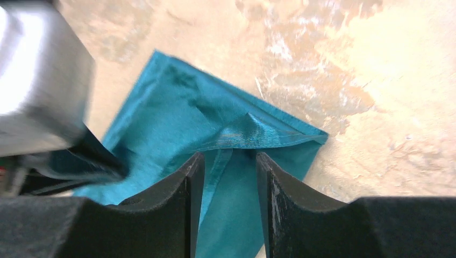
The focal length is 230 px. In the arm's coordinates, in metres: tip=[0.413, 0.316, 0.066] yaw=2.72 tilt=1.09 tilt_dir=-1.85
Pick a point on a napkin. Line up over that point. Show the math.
Napkin: at (177, 118)
Going straight down, the gripper lands at: (245, 161)
Error right in the picture ≈ -0.063 m
Error up in the picture ≈ 0.040 m
Picture right, in the arm's axes = (cos(yaw), sin(yaw)) = (cos(2.72), sin(2.72)) = (-0.912, 0.409)
Picture up, in the arm's axes = (-sin(yaw), cos(yaw)) = (-0.409, -0.912)
Move = error right × picture right + error up × picture up = -0.063 × (-0.912, 0.409) + 0.040 × (-0.409, -0.912) = (0.041, -0.062) m
New position = tip + move = (0.413, 0.316) + (0.041, -0.062) = (0.454, 0.254) m
Distance to move = √(0.041² + (-0.062)²) = 0.074 m
Already lined up (within 0.02 m)? 0.074 ≥ 0.02, so no
